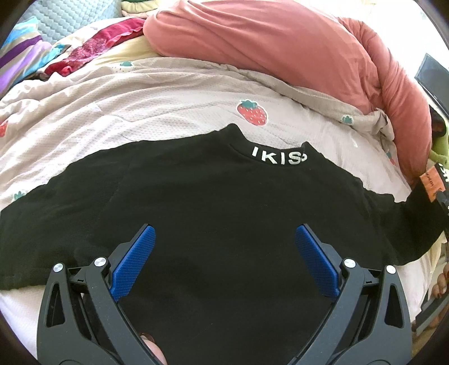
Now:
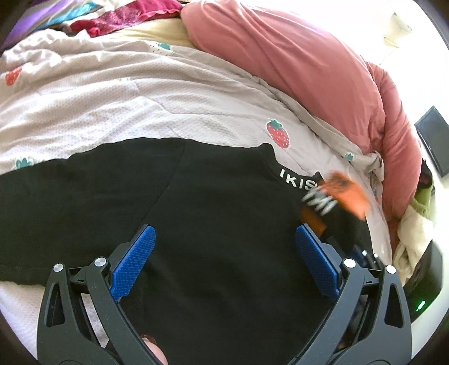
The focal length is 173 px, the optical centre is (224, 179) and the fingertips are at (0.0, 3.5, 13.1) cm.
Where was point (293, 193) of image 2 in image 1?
[274, 172]
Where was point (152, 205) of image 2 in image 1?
[102, 208]
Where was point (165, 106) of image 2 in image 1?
[124, 117]
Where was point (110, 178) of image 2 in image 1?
[73, 191]
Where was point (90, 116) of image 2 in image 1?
[63, 145]
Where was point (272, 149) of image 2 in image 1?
[238, 129]
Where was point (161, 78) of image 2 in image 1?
[121, 93]
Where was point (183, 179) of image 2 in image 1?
[132, 179]
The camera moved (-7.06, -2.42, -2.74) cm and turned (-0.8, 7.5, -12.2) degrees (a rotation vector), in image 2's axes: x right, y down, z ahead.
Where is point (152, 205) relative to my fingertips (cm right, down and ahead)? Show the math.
In image 1: (102, 208)
Lens distortion: too large to triangulate
Depth by eye ≈ 14.5 cm
Right of the camera ≈ -6.5 cm
Down from the camera ≈ 2.4 cm
Offset = (right, down, depth) - fingertips = (-6.5, 2.4, 14.5) - (0.0, 3.5, 13.1) = (-6.5, -1.1, 1.4) cm
Between the fingers? no
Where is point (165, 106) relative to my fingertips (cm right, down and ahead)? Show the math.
In image 1: (124, 117)
Lens distortion: too large to triangulate
Depth by eye ≈ 22.7 cm
Right of the camera ≈ -8.7 cm
Down from the camera ≈ -10.7 cm
Offset = (right, down, depth) - fingertips = (-8.7, -10.7, 22.7) - (0.0, 3.5, 13.1) = (-8.7, -14.2, 9.6) cm
Between the fingers? no
